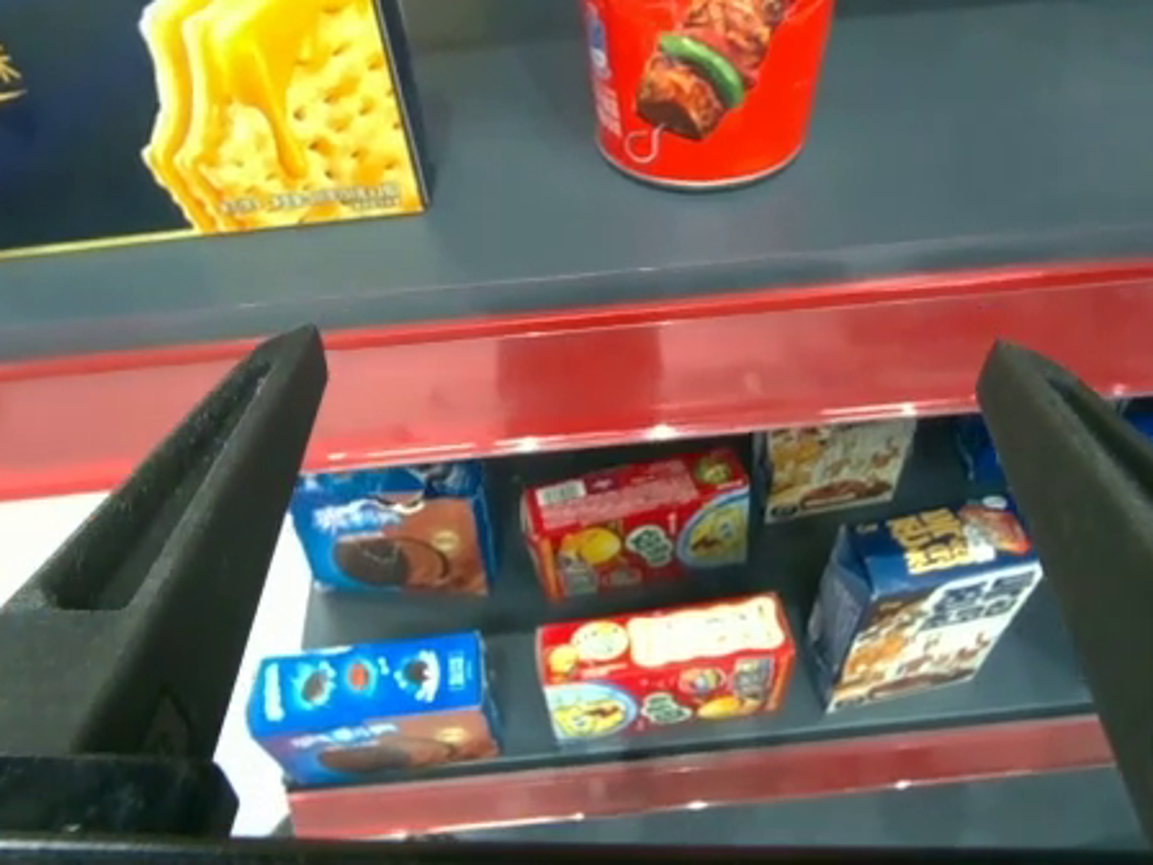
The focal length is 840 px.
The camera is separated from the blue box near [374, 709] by 47.3 cm.
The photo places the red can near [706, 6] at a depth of 21.1 cm.
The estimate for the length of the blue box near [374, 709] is 13.3 cm.
